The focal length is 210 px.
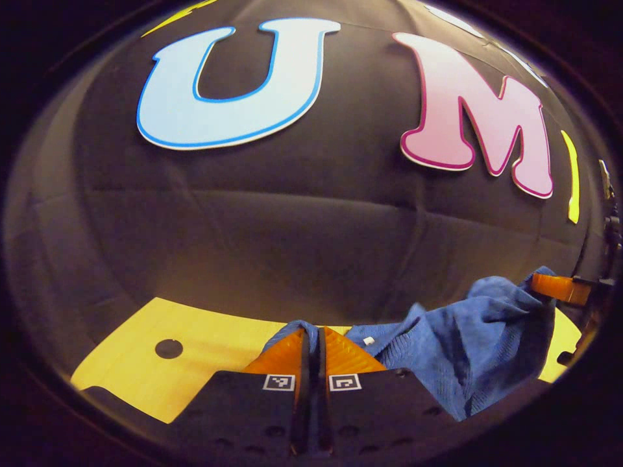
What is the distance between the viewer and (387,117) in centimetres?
19.8

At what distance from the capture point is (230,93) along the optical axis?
7.38 inches

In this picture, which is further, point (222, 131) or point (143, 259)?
point (143, 259)

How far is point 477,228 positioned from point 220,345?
45.5 centimetres

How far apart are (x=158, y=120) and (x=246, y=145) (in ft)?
0.54

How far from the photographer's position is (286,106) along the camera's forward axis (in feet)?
0.65

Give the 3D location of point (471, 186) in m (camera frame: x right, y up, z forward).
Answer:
(0.222, 0.077, 0.218)

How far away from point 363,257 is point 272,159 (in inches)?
7.19

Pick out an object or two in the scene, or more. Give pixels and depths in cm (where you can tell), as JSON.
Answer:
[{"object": "blue garment", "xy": [468, 337]}, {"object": "tabletop", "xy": [202, 350], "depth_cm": 24.7}]

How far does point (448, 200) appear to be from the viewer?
0.768ft

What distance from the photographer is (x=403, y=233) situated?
25.6cm

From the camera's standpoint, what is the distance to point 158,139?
0.20 metres

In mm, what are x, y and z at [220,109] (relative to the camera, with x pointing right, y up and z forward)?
(-113, 178, 196)

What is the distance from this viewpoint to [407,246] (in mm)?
265

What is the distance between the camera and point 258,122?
0.20 m

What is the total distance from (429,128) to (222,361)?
464 millimetres

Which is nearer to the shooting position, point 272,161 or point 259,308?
point 272,161

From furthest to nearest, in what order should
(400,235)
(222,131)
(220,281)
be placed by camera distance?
(220,281)
(400,235)
(222,131)
